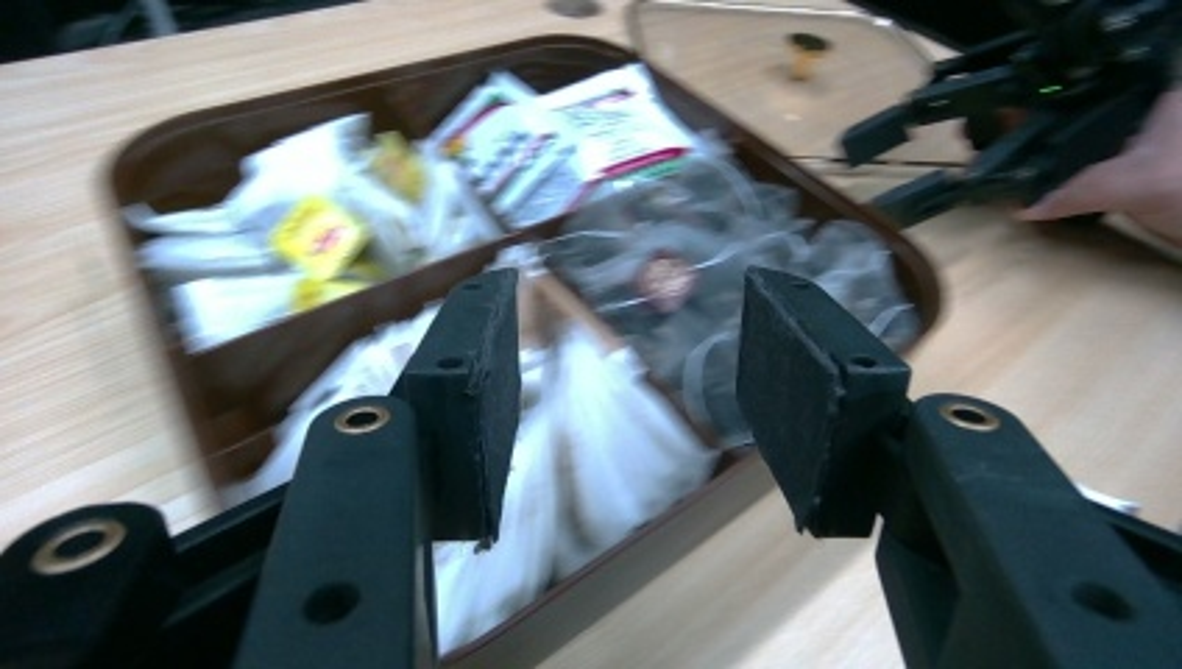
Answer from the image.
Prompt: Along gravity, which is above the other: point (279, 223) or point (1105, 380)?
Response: point (279, 223)

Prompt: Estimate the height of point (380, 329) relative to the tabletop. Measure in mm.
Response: 36 mm

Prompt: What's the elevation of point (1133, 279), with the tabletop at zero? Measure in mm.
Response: 0 mm

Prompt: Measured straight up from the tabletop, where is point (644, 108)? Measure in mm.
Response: 53 mm

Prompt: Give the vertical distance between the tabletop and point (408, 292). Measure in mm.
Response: 44 mm

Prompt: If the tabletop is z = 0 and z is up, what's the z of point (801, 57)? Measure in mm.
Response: 31 mm

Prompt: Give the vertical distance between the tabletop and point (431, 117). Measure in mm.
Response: 38 mm

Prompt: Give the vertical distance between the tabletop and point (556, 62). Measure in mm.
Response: 55 mm

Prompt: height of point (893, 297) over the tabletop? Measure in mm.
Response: 56 mm

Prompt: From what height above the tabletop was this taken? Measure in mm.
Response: 205 mm

